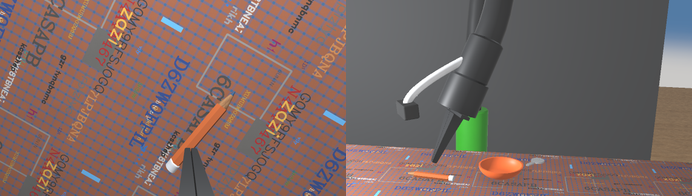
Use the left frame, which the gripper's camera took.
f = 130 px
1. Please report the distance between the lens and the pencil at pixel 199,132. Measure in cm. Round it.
It's 11cm away.
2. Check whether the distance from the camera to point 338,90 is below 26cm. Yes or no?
yes
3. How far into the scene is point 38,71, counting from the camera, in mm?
It's roughly 126mm from the lens.
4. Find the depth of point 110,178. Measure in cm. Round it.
Roughly 13cm from the viewpoint.
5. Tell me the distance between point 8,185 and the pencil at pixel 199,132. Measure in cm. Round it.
The distance is about 20cm.
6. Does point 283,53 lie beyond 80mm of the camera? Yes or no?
yes
